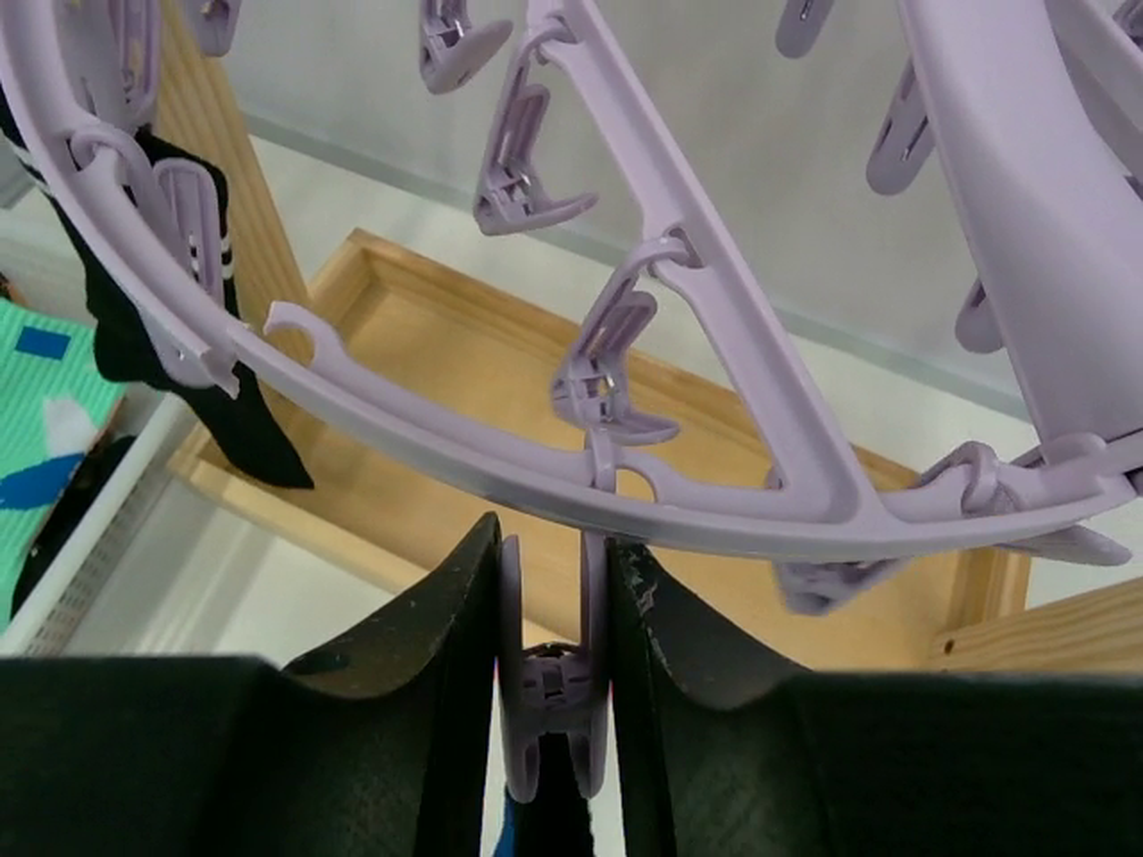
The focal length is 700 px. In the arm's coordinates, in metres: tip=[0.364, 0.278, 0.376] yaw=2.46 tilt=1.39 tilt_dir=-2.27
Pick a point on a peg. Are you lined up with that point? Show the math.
Peg: pixel (549, 706)
Where the gripper would land if lowered straight down: (508, 729)
Offset right in the picture: about -0.001 m
Offset up in the picture: about -0.037 m, ignoring height (the point only appears above the landing spot because of the viewpoint)
Picture right, in the arm's axes = (cos(yaw), sin(yaw)) = (cos(2.46), sin(2.46)) = (-0.777, 0.630)
Picture up, in the arm's axes = (-sin(yaw), cos(yaw)) = (-0.630, -0.777)
Move = offset right * picture right + offset up * picture up = -0.001 * (-0.777, 0.630) + (-0.037) * (-0.630, -0.777) = (0.024, 0.028) m
Target = tip + move = (0.364, 0.278) + (0.024, 0.028) = (0.388, 0.306) m
Length of the move = sqrt(0.024^2 + 0.028^2) = 0.037 m
Lined up (within 0.02 m)? 0.037 >= 0.02, so no
